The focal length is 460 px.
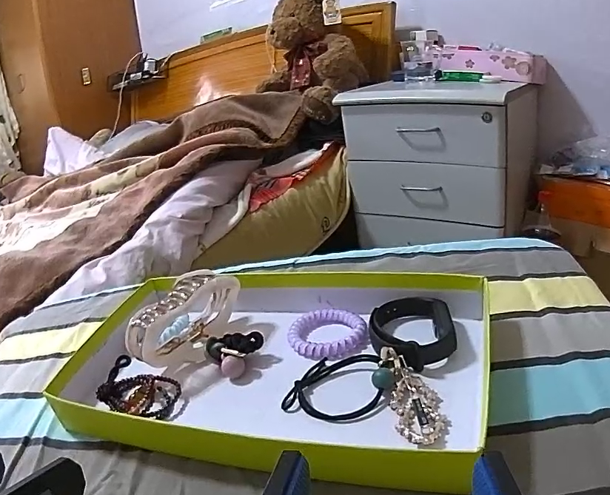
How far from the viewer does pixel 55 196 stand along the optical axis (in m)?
1.374

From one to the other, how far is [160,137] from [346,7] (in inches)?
27.77

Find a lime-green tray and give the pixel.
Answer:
(273, 453)

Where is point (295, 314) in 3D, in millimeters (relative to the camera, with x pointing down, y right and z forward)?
(51, -8, 344)

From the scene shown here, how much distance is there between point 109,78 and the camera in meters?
2.083

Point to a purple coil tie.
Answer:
(326, 332)

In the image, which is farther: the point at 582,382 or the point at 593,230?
the point at 593,230

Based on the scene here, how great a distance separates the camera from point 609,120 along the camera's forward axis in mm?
1073

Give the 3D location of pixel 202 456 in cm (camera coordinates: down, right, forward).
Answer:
(10.8, -5.9, 22.2)

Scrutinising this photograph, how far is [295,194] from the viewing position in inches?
41.37

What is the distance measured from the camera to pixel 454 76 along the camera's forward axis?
1106mm

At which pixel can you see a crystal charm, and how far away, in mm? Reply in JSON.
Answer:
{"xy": [419, 412], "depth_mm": 222}

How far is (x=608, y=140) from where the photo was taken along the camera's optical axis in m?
1.044

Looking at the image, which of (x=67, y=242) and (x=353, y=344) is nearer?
(x=353, y=344)

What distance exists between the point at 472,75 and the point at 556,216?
1.402 feet

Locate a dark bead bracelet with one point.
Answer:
[141,397]

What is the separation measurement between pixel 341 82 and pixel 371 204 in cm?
36.0

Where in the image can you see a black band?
[414, 327]

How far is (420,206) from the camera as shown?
1053 mm

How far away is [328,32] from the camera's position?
1.216 meters

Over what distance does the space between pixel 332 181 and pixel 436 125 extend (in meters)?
0.295

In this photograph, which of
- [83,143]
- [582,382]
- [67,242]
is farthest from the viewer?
[83,143]
